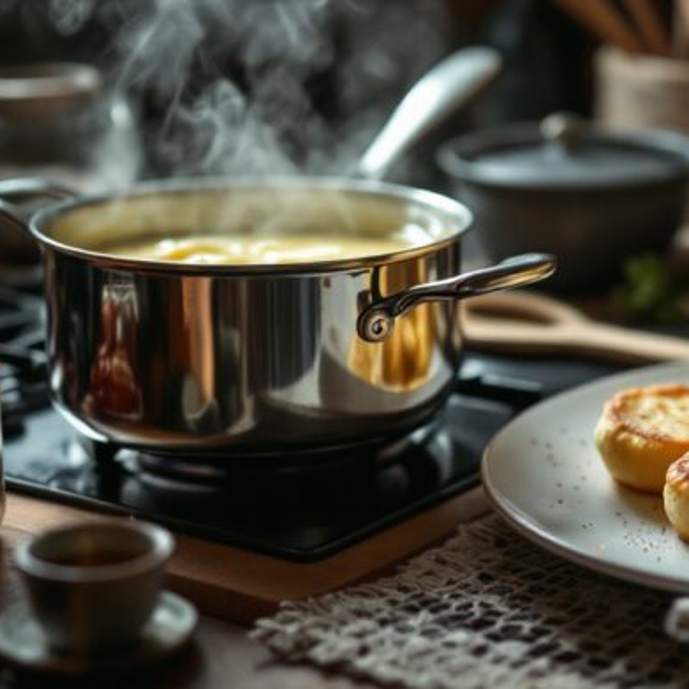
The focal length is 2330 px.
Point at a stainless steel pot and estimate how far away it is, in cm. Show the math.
Pixel: (251, 316)
Edge pixels: (50, 305), (547, 274)
Size in pixels = √((547 − 50)² + (305 − 274)²) = 498 px
Actual size ≈ 20.8 cm
Depth = focal length × actual size ÷ size in pixels = 2330 × 20.8 ÷ 498 = 97.3 cm
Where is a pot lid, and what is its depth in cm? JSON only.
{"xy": [571, 155], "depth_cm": 136.1}
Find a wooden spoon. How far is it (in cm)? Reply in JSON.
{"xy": [561, 332], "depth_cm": 123.0}
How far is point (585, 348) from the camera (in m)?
1.215
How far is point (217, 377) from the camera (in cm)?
96.3
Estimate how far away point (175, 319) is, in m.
0.961
